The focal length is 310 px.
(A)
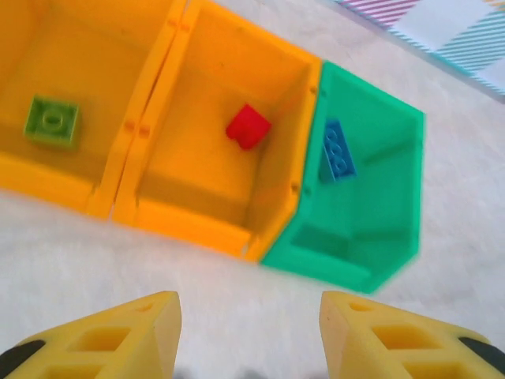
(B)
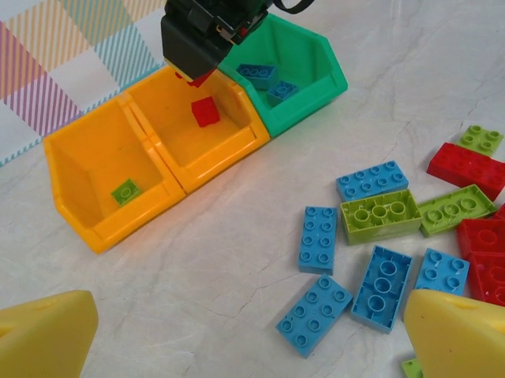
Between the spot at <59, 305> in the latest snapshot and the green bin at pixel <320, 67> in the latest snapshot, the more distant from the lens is the green bin at pixel <320, 67> in the latest snapshot.
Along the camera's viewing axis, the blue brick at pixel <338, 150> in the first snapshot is thirteen inches out.
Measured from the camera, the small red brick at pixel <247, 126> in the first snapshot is eleven inches away.
